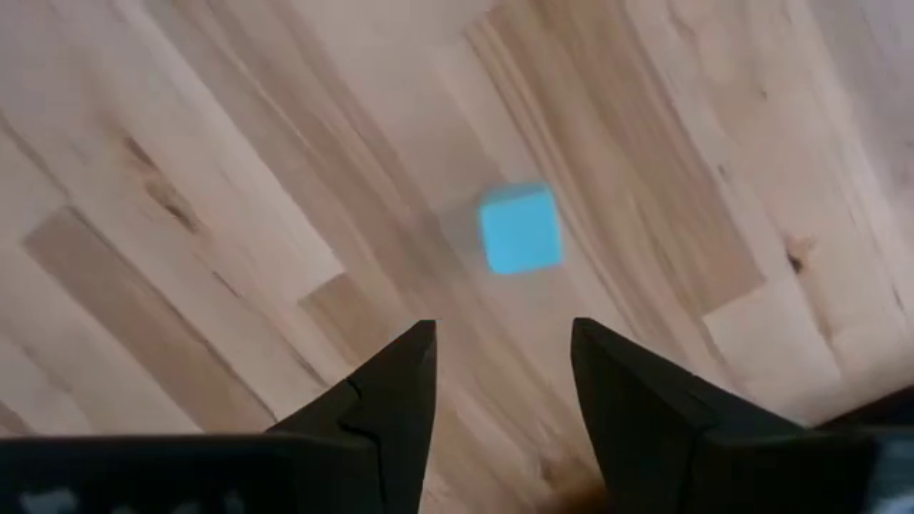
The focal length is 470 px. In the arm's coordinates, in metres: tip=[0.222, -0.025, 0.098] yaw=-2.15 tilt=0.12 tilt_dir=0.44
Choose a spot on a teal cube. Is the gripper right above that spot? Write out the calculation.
Teal cube: pixel (517, 230)
Spot straight below the gripper: (513, 246)
Gap right in the image ≈ 0.002 m
Gap up in the image ≈ 0.006 m
Image right, in the arm's axes = (cos(yaw), sin(yaw)) = (cos(-2.15), sin(-2.15)) = (-0.547, -0.837)
Image up, in the arm's axes = (-sin(yaw), cos(yaw)) = (0.837, -0.547)
Move = gap right · image right + gap up · image up = 0.002 · (-0.547, -0.837) + 0.006 · (0.837, -0.547) = (0.004, -0.005) m
New position = tip + move = (0.222, -0.025) + (0.004, -0.005) = (0.226, -0.030) m
Distance to move = √(0.004² + (-0.005)²) = 0.006 m
Lined up (within 0.02 m)? 0.006 < 0.02, so yes
